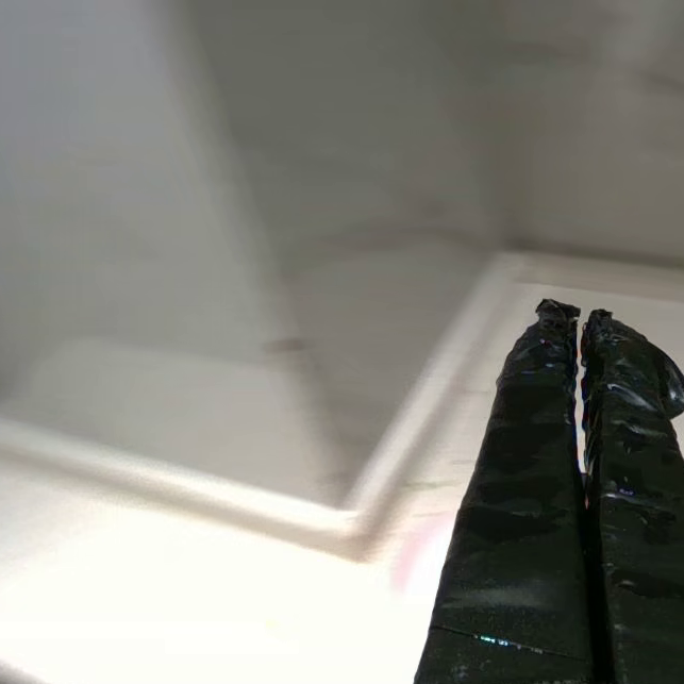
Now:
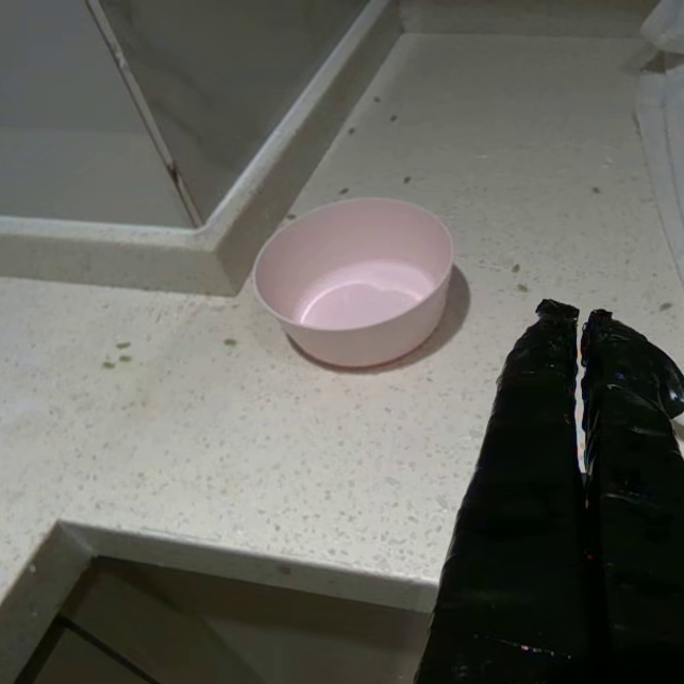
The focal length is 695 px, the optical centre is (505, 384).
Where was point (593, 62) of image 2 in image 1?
out of view
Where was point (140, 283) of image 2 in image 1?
[292, 547]
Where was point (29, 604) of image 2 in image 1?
out of view
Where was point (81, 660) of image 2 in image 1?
out of view
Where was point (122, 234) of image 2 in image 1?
[284, 512]
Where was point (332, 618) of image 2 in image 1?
out of view
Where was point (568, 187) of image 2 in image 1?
hidden
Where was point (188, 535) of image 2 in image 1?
out of view
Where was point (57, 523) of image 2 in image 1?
out of view
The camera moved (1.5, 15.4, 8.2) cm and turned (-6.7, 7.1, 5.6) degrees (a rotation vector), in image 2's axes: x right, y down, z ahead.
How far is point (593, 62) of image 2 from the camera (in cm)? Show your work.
Same point in image 1: out of view, so can't triangulate
Depth by eye ≈ 65.0 cm
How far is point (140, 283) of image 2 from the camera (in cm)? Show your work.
Same point in image 1: (292, 547)
Lens distortion: small
With the camera's turn undone = (292, 547) rotated by (6.7, -7.1, -5.6) degrees = (213, 493)
Parallax in y = 493 − 283 = 210 px
Pixels from centre = 493 − 384 = 109 px
Depth = (focal length × move down − pixels from centre × move ahead) ÷ parallax = (695 × 15.4 − 109 × 8.2) ÷ 210 = (10703 − 893.8) ÷ 210 = 9809.2 ÷ 210 = 46.7 cm
